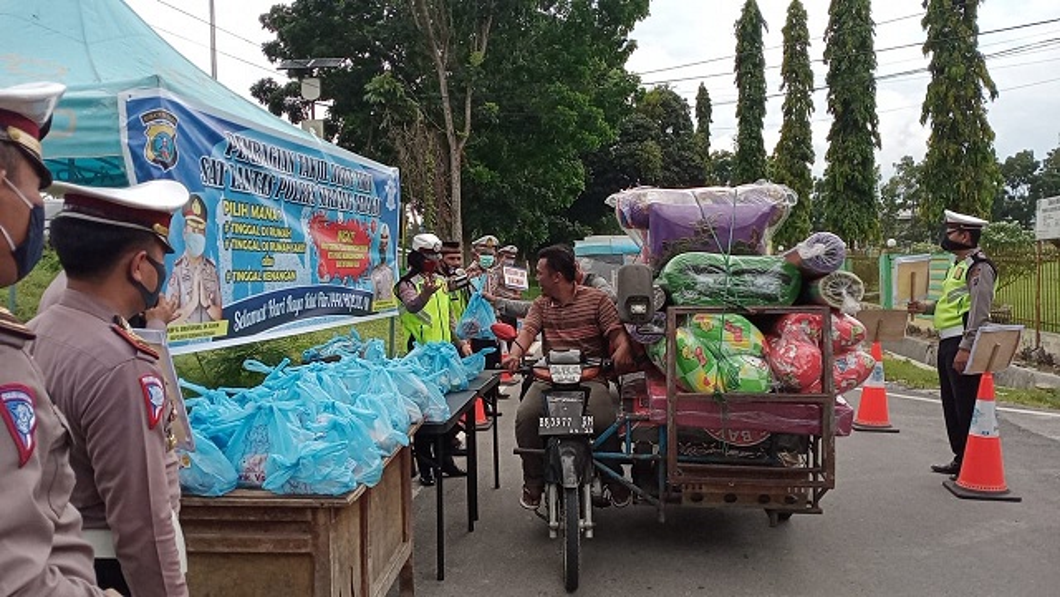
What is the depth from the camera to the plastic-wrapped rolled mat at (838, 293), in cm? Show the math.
Opposite edges: (807, 285), (861, 303)
Actual span across the line of sight ≈ 33.4 cm
Apparent span = √((861 - 807)² + (303 - 285)²) = 57 px
Focal length ≈ 770 px
Distance = focal length · actual span / apparent span = 770 · 33.4 / 57 = 451.2 cm
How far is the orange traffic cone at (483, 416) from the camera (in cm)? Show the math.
Opposite edges: (481, 397), (483, 430)
Actual span across the line of sight ≈ 35.2 cm
Apparent span = √((483 - 481)² + (430 - 397)²) = 33 px
Distance = focal length · actual span / apparent span = 770 · 35.2 / 33 = 821.3 cm
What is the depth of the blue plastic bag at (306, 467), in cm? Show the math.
Opposite edges: (265, 467), (354, 469)
Actual span across the line of sight ≈ 32.4 cm
Apparent span = √((354 - 265)² + (469 - 467)²) = 89 px
Distance = focal length · actual span / apparent span = 770 · 32.4 / 89 = 280.3 cm
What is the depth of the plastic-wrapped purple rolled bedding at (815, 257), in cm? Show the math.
Opposite edges: (798, 270), (842, 240)
Actual span across the line of sight ≈ 30.6 cm
Apparent span = √((842 - 798)² + (270 - 240)²) = 53 px
Distance = focal length · actual span / apparent span = 770 · 30.6 / 53 = 444.6 cm
